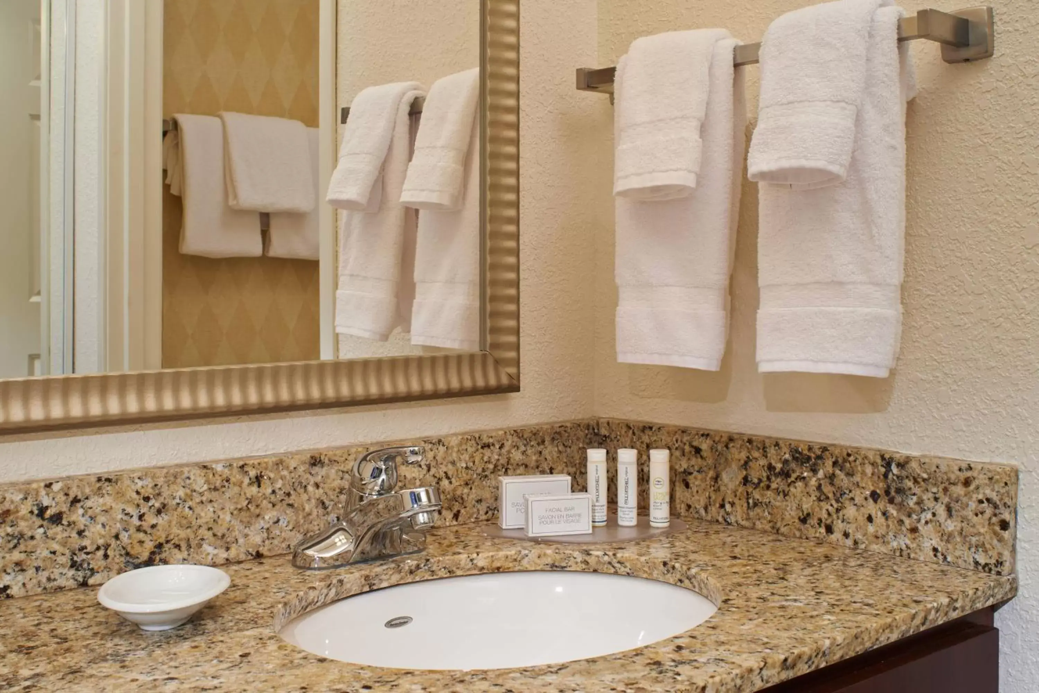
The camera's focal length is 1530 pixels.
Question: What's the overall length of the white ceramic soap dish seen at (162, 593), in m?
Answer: 0.12 metres

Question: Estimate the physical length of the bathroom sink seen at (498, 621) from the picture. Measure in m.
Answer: 0.43 metres

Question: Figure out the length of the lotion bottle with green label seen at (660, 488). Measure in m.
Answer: 0.08 metres

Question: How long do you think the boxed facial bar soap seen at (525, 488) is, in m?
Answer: 0.08 metres

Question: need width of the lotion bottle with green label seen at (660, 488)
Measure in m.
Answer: 0.02 metres

